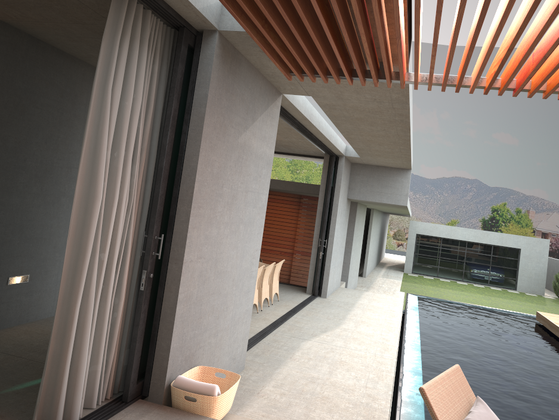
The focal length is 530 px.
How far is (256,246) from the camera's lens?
609 cm

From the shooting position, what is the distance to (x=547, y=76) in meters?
3.62

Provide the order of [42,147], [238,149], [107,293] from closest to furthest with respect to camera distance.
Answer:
1. [107,293]
2. [238,149]
3. [42,147]

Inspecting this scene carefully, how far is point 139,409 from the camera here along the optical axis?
404 cm

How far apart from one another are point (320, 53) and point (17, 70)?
3.10 meters

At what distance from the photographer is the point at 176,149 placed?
4.26 meters

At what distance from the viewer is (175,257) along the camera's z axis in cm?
419

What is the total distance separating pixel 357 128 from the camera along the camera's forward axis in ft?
26.4

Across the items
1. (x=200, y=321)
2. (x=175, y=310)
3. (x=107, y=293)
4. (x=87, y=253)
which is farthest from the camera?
(x=200, y=321)

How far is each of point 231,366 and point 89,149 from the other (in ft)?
10.4

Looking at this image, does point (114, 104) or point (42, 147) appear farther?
point (42, 147)

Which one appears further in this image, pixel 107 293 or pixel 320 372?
pixel 320 372

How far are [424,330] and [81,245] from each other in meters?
8.07

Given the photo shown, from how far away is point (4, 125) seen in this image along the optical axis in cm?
495

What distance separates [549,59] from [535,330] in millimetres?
9938

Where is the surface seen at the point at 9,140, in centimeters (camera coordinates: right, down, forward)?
(-263, -68, 504)

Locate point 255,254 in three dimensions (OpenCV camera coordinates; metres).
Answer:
(-0.27, 0.50, 6.11)

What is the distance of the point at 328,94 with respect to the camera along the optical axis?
234 inches

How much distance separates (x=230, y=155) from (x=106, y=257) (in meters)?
1.58

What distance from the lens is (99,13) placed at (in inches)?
162

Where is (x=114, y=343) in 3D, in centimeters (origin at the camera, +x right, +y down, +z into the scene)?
(-123, 99, 402)

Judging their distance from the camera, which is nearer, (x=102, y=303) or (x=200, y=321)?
(x=102, y=303)

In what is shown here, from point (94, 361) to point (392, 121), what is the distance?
16.1 feet
